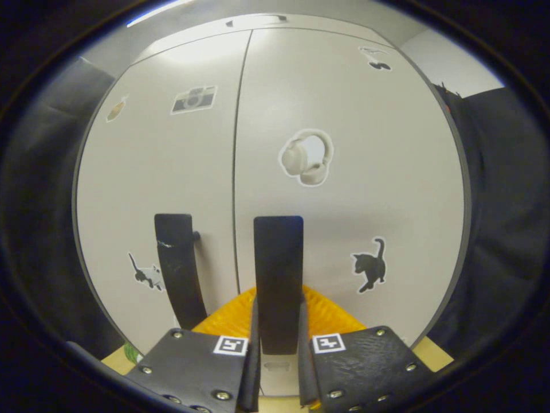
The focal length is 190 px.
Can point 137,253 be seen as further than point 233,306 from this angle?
Yes

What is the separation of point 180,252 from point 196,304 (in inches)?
1.87

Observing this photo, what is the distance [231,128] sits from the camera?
0.144m

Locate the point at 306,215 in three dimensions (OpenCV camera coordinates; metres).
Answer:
(0.025, 0.008, 0.142)

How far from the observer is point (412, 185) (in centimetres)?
13.7

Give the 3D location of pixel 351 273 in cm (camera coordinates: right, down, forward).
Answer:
(6.7, 6.6, 14.2)

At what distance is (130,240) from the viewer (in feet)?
0.481

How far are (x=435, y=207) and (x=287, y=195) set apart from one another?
15.5cm

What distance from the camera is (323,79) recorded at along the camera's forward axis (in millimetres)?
140

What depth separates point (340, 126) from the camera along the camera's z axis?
0.460 feet

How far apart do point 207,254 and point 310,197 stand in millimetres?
102

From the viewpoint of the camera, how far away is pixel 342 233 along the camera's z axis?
5.57 inches

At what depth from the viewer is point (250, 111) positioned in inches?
5.63

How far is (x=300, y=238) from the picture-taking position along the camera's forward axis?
4.20 inches

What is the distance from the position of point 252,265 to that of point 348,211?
94 millimetres

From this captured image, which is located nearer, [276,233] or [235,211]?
[276,233]

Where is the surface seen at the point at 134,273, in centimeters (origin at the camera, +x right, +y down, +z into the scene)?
(-15.8, 8.4, 14.7)

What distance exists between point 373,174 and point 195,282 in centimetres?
17.1

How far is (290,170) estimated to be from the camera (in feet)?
0.467

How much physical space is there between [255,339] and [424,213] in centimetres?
18.4
